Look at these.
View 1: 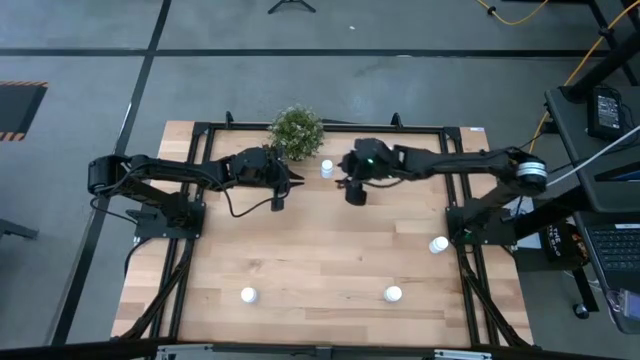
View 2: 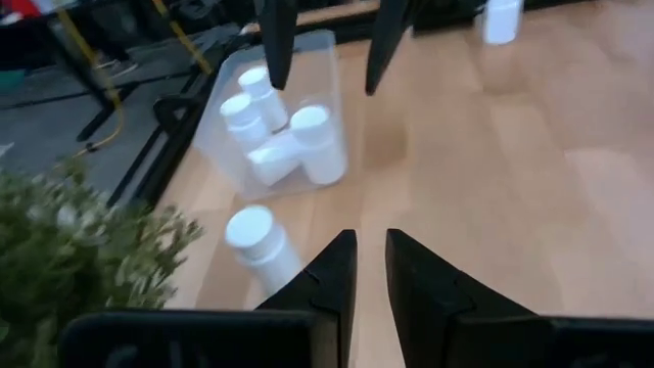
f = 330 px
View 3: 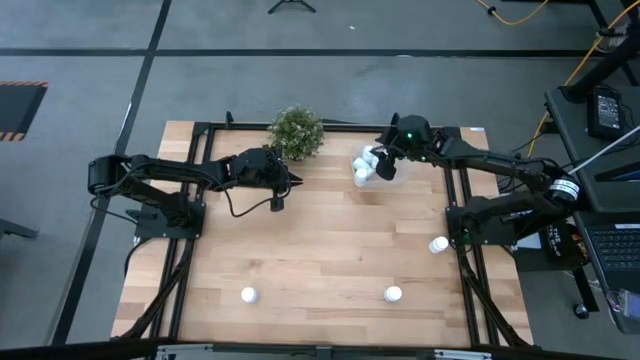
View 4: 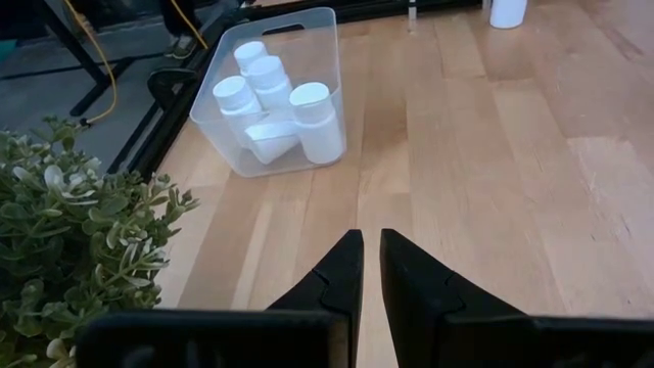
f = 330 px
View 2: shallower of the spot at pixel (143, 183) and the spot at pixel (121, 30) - The spot at pixel (143, 183).
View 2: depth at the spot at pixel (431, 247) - 26.8 centimetres.
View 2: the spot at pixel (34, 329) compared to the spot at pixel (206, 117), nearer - The spot at pixel (34, 329).
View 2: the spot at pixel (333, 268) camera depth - 7.6 centimetres.
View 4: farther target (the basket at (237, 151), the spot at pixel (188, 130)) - The spot at pixel (188, 130).
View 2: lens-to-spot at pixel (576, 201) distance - 26.6 centimetres.
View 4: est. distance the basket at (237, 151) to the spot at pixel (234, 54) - 13.6 centimetres.
